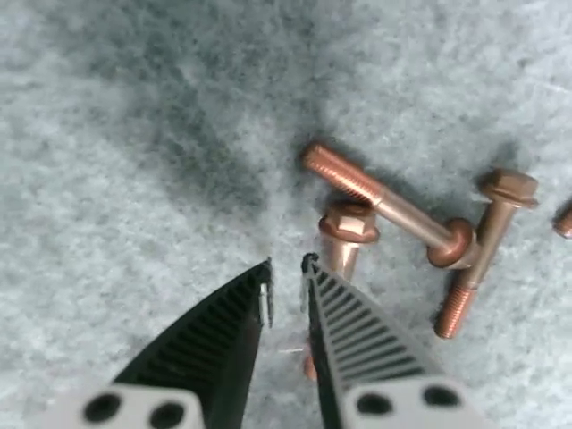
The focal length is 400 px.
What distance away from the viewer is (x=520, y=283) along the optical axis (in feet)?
0.601

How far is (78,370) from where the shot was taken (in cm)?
13.4

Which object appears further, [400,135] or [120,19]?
[400,135]

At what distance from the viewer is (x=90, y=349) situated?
0.436ft

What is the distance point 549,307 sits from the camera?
19.6 centimetres

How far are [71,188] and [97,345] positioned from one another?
5.4cm

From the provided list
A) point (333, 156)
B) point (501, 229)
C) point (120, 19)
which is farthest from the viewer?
point (501, 229)

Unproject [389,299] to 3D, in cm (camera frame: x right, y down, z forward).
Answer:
(4.1, 3.5, 16.2)

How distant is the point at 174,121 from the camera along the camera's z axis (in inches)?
4.54

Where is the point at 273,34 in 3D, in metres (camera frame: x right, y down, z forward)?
(-0.004, -0.051, 0.115)

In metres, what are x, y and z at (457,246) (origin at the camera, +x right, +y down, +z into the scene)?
(0.062, 0.012, 0.148)

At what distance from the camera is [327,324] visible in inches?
3.82

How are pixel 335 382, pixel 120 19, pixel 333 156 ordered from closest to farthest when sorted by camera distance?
pixel 335 382 → pixel 120 19 → pixel 333 156

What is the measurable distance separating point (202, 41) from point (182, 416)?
0.298 feet

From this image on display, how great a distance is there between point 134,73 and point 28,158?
3.6 cm

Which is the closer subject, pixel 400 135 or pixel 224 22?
pixel 224 22

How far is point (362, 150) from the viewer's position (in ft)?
0.446

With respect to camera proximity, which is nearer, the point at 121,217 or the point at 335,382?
the point at 335,382

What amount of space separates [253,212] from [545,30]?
121 mm

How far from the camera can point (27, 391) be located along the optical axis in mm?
132

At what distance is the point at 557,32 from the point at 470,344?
0.436ft

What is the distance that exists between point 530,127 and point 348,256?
8.8 centimetres

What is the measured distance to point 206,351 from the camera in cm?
9.4
